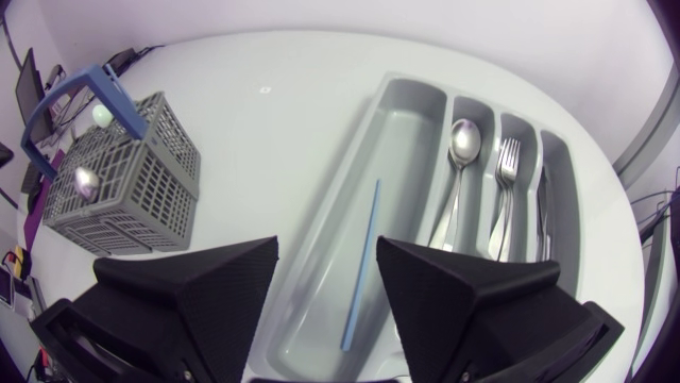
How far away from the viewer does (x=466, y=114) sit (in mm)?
267

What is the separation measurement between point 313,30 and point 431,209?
0.533 meters

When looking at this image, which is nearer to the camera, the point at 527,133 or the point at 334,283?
the point at 334,283

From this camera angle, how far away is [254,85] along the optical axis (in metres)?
0.396

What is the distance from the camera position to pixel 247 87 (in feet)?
1.297

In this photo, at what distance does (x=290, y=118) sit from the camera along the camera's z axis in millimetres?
335

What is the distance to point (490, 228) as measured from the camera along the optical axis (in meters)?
0.197

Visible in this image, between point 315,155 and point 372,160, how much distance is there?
0.228ft

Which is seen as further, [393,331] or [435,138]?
[435,138]

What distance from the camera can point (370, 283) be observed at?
20.4cm

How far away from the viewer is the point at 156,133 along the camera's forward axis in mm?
195

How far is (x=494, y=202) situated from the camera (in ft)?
0.739

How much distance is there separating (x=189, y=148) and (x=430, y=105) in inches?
12.55

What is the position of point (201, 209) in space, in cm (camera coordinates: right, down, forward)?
(-15.8, 3.6, 26.4)

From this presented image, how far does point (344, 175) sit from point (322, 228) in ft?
0.168

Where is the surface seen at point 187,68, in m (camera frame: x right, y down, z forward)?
(-0.367, -0.285, 0.495)

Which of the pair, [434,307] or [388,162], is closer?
[434,307]

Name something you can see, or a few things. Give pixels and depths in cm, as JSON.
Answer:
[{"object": "blue straw", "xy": [363, 267], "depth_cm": 21.3}, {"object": "drawer organizer", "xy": [409, 139], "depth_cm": 29.4}]
